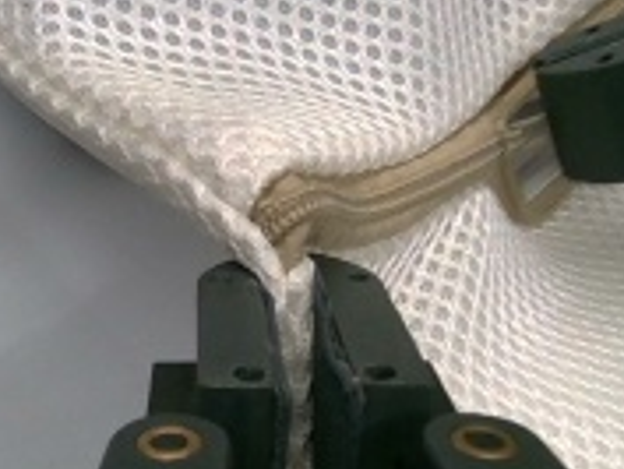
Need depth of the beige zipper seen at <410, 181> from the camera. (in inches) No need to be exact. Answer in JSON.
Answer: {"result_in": 5}
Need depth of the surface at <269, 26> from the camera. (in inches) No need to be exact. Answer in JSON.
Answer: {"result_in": 5}
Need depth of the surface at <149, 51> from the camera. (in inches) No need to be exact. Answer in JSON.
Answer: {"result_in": 4}
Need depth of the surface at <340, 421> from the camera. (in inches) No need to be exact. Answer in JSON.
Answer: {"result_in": 3}
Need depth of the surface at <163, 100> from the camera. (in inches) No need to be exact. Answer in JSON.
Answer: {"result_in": 4}
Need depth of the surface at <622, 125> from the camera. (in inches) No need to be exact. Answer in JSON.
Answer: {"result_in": 5}
